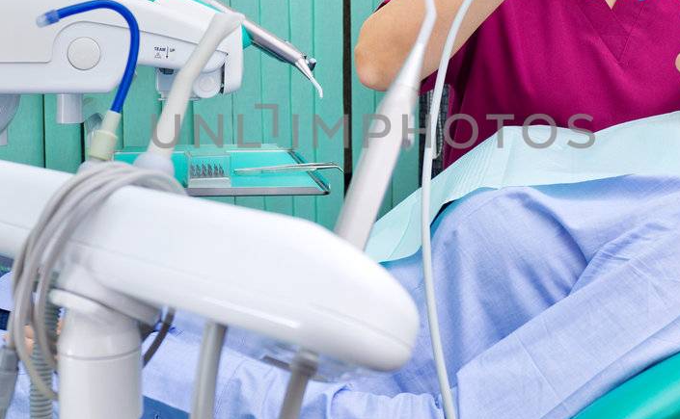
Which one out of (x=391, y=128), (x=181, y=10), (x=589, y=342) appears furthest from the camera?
(x=181, y=10)

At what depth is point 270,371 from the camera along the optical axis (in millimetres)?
995

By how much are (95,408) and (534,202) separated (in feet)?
2.43

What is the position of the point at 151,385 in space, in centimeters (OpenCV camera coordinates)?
(-17, 16, 100)

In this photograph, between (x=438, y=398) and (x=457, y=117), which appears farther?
(x=457, y=117)

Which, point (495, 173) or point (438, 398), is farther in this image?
point (495, 173)

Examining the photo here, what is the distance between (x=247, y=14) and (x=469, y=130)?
1052mm

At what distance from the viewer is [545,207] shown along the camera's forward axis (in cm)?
119

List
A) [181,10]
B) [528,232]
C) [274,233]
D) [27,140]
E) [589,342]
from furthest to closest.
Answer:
[27,140] → [181,10] → [528,232] → [589,342] → [274,233]

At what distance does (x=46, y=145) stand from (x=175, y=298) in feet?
6.66

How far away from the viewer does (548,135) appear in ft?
4.74

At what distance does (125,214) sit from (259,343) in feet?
0.30

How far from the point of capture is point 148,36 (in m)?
1.56

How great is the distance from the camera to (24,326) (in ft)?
1.78

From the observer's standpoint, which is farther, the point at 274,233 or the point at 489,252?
the point at 489,252

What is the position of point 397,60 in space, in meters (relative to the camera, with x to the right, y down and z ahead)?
(0.08, -0.21, 1.45)

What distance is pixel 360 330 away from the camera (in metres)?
0.43

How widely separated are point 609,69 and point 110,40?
2.47 feet

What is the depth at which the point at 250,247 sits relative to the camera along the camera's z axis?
0.46 metres

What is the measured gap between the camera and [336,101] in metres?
2.92

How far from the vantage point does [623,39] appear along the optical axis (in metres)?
1.62

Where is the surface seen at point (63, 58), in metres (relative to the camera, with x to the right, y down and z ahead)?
(-0.40, -0.22, 1.55)

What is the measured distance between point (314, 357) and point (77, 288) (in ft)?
0.46
